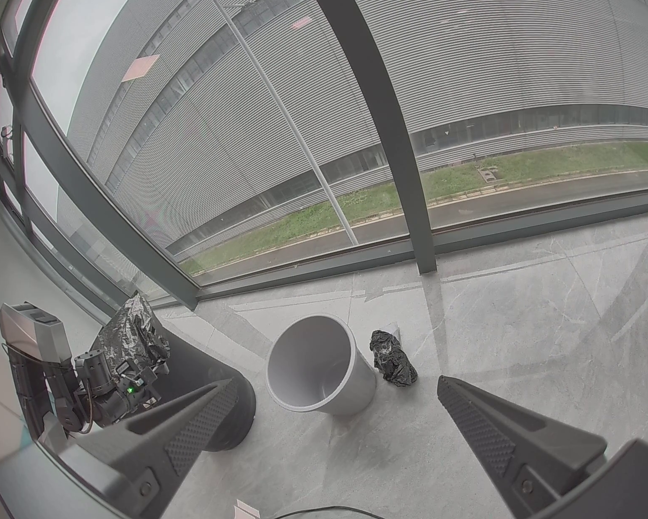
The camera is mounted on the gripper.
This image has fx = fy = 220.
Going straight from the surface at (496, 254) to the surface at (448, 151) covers 38 cm.
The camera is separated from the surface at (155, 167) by 76 cm.
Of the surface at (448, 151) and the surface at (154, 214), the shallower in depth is the surface at (448, 151).
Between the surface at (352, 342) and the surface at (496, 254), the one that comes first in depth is the surface at (352, 342).
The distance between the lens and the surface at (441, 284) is 66 cm.
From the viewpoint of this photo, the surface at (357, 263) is 86 cm away.
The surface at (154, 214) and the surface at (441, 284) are 136 cm apart.
